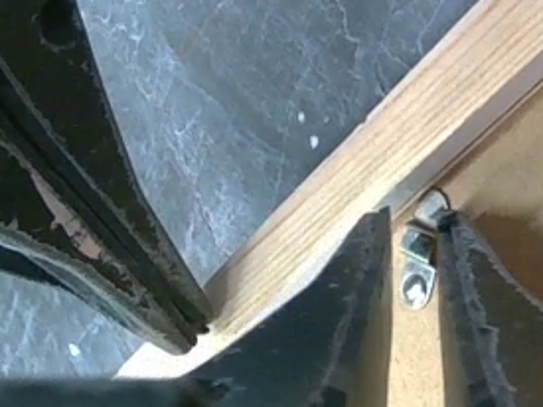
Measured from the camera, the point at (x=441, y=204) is 15.1 centimeters away.
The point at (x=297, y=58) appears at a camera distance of 20.2 centimeters.
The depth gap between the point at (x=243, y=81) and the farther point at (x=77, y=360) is 7.2 centimeters.
